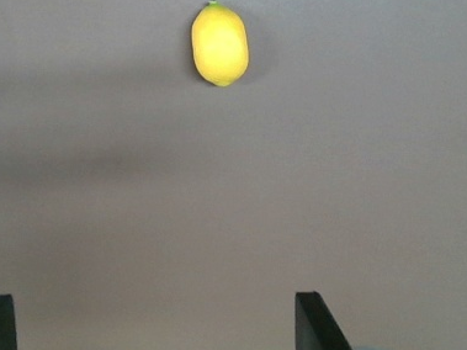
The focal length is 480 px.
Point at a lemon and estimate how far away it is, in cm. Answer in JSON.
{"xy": [218, 37], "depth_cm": 49.9}
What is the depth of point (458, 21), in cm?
54.3
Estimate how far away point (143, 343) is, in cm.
65.1
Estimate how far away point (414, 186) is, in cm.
59.1
